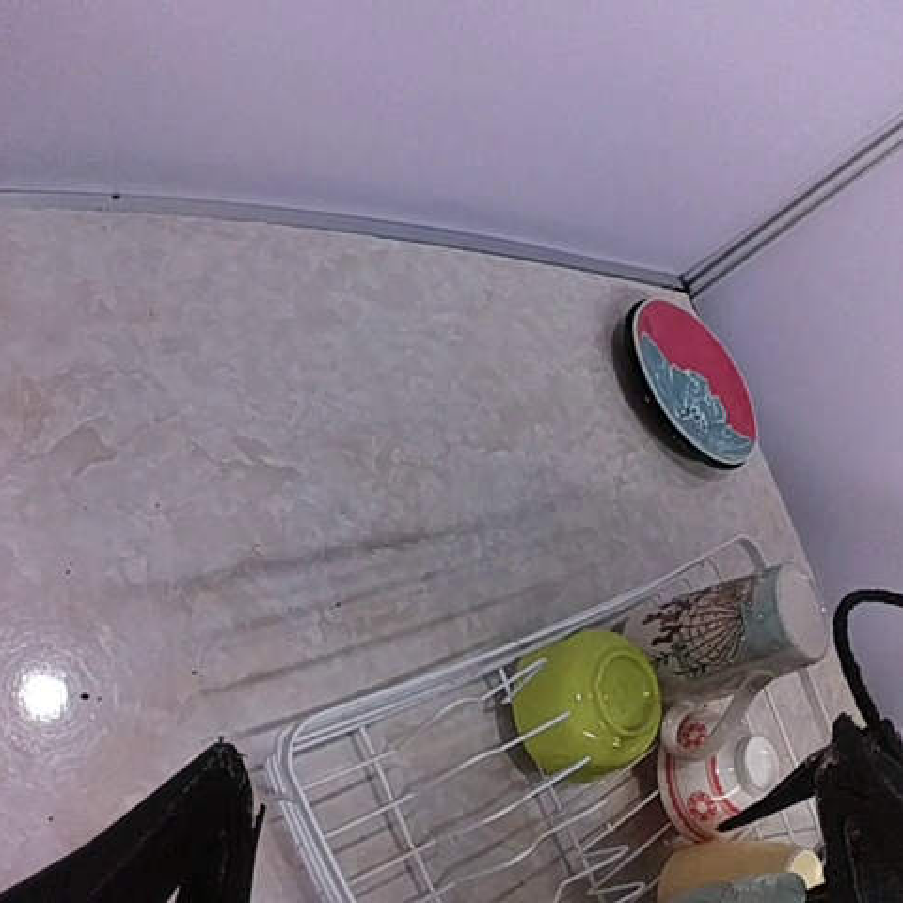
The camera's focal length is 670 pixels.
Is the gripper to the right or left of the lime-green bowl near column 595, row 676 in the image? left
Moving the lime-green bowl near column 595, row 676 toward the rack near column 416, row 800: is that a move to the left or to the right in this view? left
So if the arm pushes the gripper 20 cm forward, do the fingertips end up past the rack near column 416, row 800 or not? Yes.
